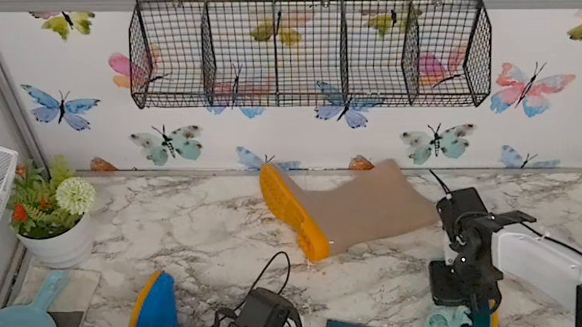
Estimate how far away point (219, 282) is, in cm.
107.1
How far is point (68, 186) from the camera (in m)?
0.980
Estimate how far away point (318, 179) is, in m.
1.231
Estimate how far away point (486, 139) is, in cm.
120.2
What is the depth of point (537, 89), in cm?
112.5
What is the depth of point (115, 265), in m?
1.092
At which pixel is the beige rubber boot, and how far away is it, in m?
(324, 224), 1.071 m
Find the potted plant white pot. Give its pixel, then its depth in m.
(68, 246), 1.020 m
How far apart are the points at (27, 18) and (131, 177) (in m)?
0.359
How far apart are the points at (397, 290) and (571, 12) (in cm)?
55.5
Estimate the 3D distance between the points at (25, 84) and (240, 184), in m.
0.444
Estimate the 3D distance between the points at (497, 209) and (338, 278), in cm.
36.2
